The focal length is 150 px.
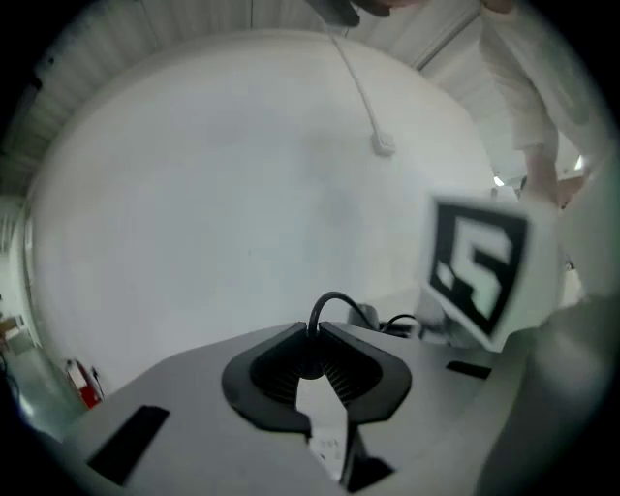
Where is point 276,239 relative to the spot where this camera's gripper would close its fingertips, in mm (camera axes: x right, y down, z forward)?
(-106, -79, 304)

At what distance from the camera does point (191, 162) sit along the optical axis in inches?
13.36

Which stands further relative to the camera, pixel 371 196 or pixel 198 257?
pixel 371 196

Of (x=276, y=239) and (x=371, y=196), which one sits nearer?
(x=276, y=239)

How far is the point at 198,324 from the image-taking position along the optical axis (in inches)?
14.25

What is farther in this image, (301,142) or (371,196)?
(371,196)

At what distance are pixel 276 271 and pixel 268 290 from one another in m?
0.060

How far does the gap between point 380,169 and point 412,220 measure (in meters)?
0.246

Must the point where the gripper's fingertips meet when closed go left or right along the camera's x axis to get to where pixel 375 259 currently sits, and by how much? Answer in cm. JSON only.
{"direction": "right", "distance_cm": 21.8}

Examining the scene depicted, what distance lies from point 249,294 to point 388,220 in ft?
1.762

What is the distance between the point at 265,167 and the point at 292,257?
283 millimetres

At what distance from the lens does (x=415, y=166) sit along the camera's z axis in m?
0.531

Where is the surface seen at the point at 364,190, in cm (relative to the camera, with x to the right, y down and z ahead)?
(18.7, -20.3, 47.1)

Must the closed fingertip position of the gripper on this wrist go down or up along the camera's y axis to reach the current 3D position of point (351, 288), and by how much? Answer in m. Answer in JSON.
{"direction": "down", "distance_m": 0.079}

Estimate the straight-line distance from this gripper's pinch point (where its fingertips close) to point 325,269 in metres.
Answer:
0.342

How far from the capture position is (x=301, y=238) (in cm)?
42.9

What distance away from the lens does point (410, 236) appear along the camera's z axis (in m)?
0.525

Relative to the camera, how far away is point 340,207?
45.3 cm

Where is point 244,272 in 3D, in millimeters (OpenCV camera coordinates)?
(-190, 69, 396)

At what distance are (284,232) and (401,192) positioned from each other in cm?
48.6

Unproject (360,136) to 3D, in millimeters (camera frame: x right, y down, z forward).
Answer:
(191, -429, 460)

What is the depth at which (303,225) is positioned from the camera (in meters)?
0.429

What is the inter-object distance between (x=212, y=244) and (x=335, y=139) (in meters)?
0.525

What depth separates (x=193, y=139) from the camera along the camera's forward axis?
1.089 ft

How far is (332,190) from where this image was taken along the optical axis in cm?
44.5
